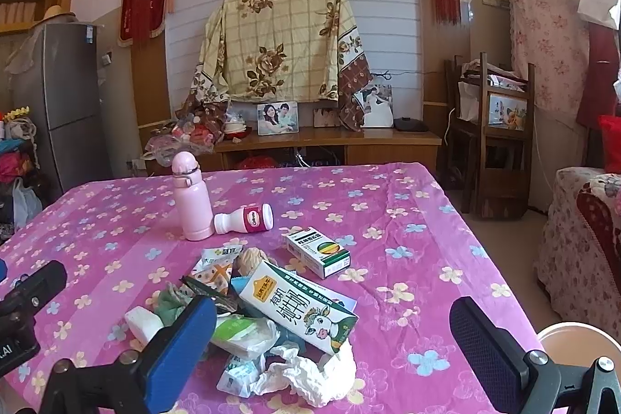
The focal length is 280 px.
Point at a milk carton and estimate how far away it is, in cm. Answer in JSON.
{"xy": [299, 310], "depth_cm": 26.8}
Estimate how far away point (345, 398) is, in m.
0.229
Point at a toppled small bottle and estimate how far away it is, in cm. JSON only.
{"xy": [246, 219], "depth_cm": 50.0}
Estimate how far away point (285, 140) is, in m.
1.534
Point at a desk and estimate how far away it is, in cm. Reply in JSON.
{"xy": [418, 212], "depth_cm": 57.7}
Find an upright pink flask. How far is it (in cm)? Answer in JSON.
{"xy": [191, 198], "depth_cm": 46.7}
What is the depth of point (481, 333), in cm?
7.9
